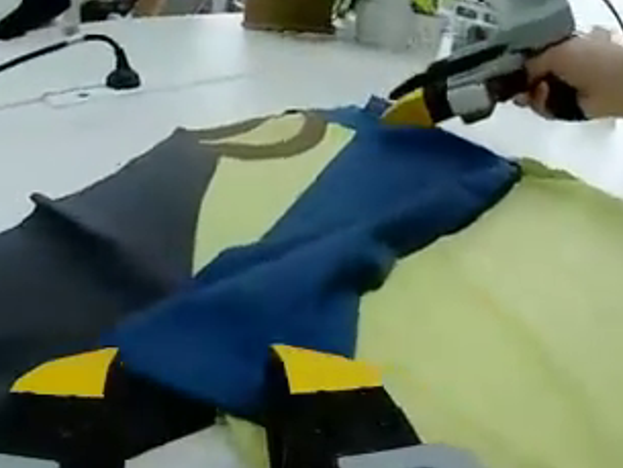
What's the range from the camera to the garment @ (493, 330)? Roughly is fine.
0.18 m.

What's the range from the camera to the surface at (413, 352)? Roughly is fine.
0.17 m.

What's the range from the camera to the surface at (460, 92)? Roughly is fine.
0.31 m.

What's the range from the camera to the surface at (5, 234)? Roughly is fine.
0.18 m.

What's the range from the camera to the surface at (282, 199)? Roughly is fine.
0.25 m.

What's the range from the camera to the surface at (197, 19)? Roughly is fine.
0.93 m.

